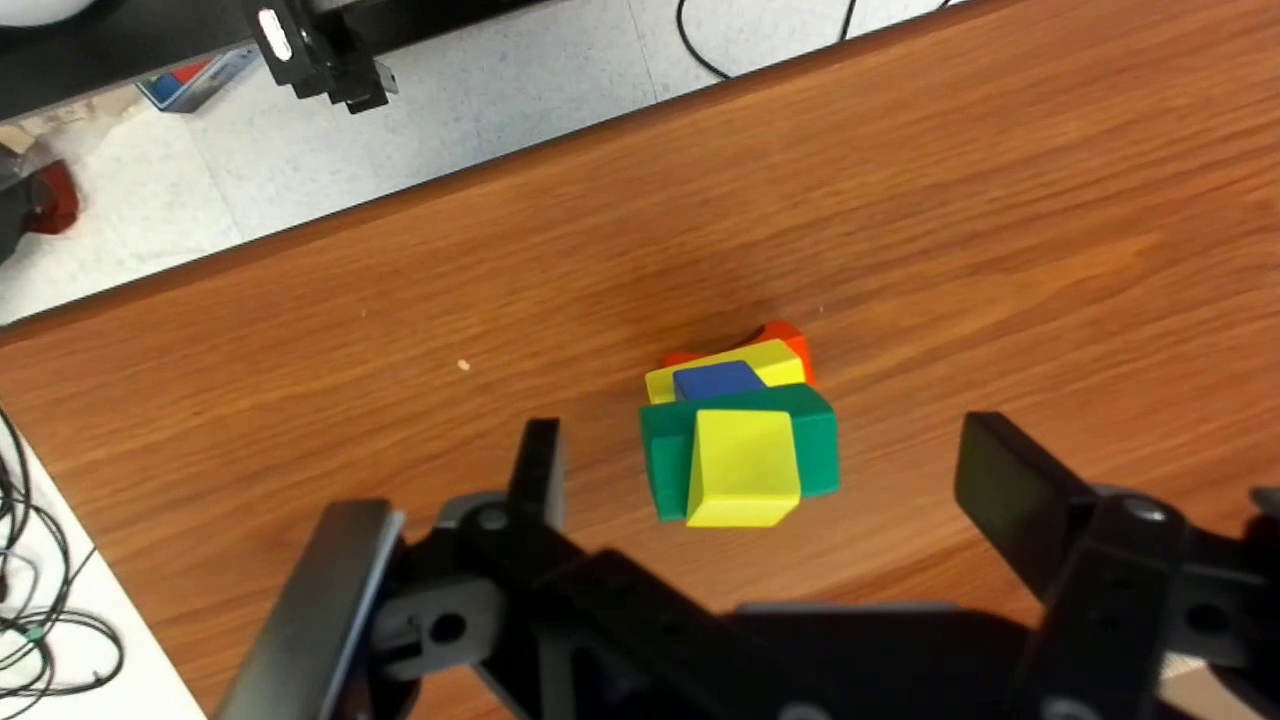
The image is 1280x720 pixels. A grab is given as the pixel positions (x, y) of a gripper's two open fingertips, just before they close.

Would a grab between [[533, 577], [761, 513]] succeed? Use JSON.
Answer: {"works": false, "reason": "slips"}

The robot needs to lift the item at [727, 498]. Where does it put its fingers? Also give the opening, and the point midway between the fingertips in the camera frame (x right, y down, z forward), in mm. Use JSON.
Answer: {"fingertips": [[710, 533], [754, 359]], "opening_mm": 64, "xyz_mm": [30, 29, 243]}

